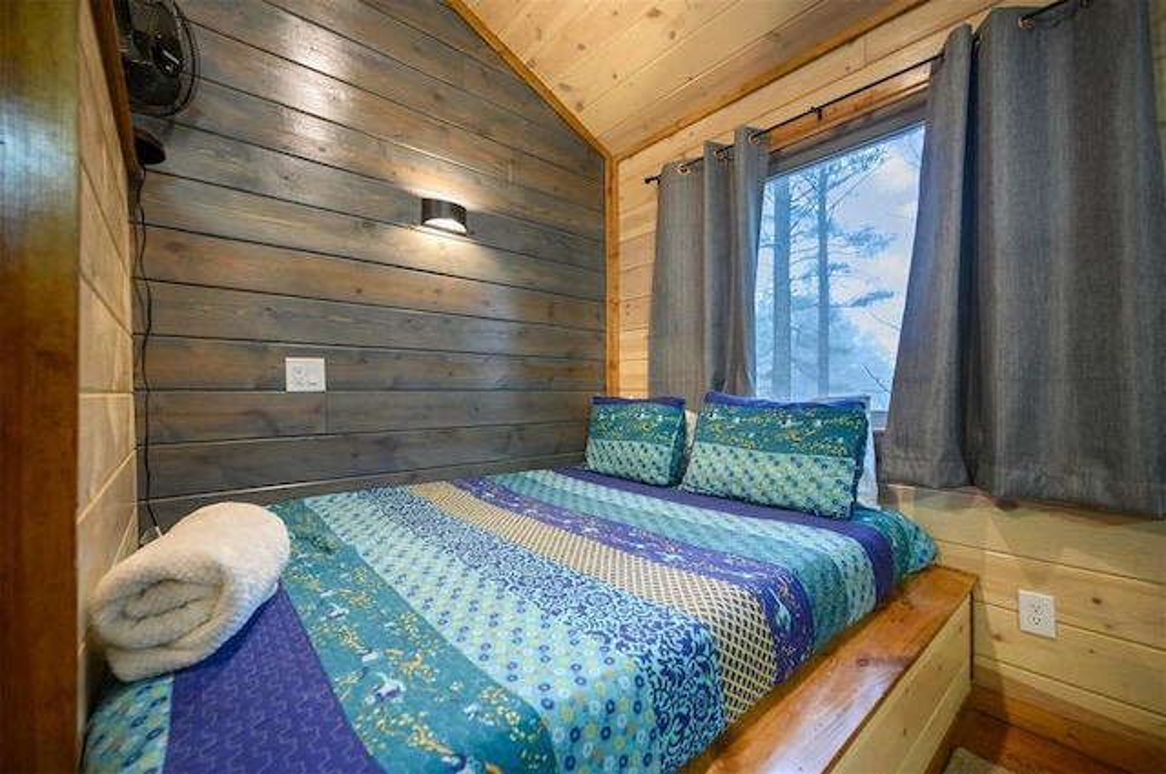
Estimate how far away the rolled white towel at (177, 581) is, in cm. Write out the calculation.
Edges: (104, 656), (288, 528)
Actual size ≈ 32.4 cm
Size in the image = sqrt((288 - 104)^2 + (656 - 528)^2) = 224 px
Focal length ≈ 470 px
Depth = focal length * actual size / size in the image = 470 * 32.4 / 224 = 68.0 cm
